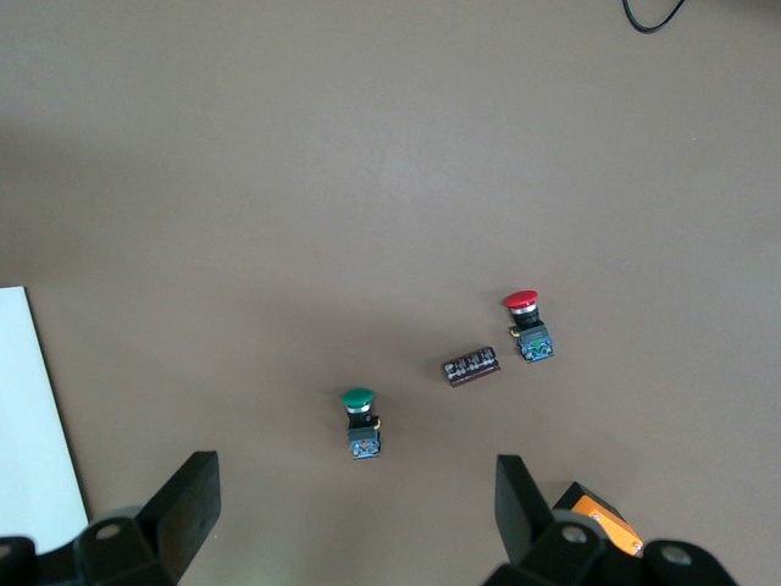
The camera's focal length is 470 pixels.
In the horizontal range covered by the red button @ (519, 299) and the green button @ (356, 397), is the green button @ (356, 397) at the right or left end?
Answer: left
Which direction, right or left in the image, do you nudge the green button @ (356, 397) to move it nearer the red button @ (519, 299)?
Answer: right
